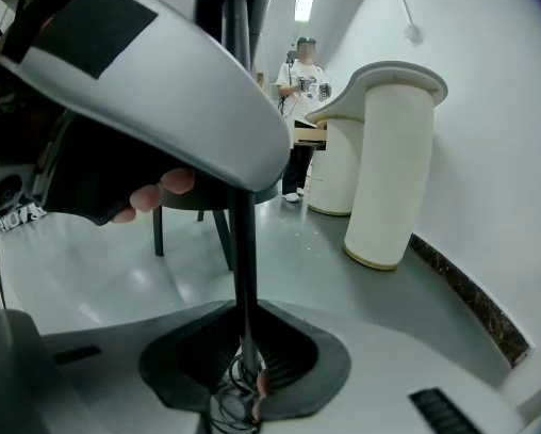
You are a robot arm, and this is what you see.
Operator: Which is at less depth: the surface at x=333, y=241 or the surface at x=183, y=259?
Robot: Of the surface at x=333, y=241 and the surface at x=183, y=259, the one in front from the camera's view is the surface at x=183, y=259.
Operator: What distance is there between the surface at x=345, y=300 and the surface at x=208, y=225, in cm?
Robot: Measured in 3D, the distance from the surface at x=345, y=300 to the surface at x=208, y=225 is 76.2 cm.
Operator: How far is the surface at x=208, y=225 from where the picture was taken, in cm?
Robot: The surface at x=208, y=225 appears at a camera distance of 88.2 cm.
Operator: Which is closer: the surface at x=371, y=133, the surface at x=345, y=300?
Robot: Comparing the surface at x=371, y=133 with the surface at x=345, y=300, the nearer to the camera is the surface at x=345, y=300.
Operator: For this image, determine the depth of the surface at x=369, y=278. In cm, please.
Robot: The distance between the camera and the surface at x=369, y=278 comes out to 56.1 cm.
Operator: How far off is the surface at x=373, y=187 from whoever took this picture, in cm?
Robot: Looking through the camera, the surface at x=373, y=187 is about 58.1 cm away.
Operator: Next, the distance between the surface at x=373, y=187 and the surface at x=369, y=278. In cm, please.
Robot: A straight line from the surface at x=373, y=187 to the surface at x=369, y=278 would be 34.9 cm long.
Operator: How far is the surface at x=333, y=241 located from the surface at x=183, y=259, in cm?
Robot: The estimated distance from the surface at x=183, y=259 to the surface at x=333, y=241 is 73.2 cm.
